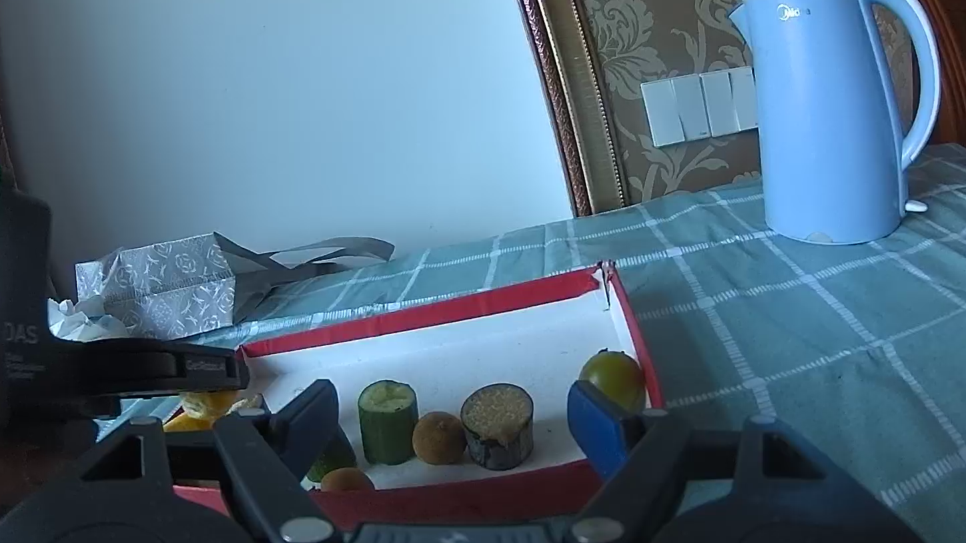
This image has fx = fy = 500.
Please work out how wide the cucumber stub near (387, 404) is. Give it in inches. Best guess: 1.2 inches.
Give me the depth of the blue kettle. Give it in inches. Roughly 12.4 inches.
